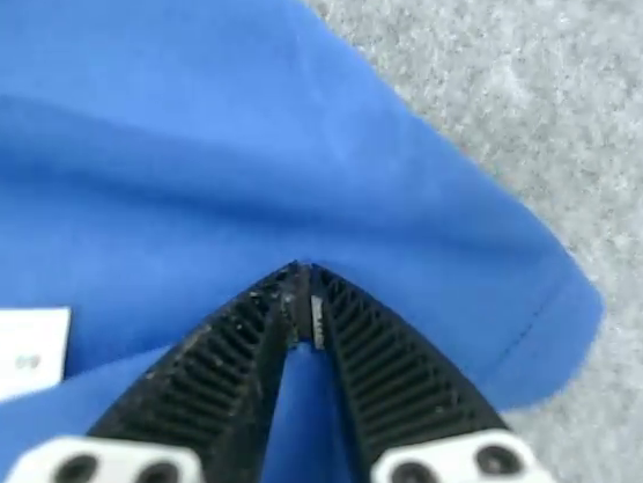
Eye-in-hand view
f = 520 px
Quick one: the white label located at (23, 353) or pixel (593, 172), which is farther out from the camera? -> pixel (593, 172)
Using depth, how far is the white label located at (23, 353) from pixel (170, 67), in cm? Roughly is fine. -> The distance is about 7 cm.
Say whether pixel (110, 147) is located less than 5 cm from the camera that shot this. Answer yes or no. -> No
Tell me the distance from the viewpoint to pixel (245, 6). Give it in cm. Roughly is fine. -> Roughly 12 cm.
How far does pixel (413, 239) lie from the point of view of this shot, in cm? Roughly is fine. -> Depth: 14 cm.
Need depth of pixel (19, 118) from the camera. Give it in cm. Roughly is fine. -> It's about 11 cm away.
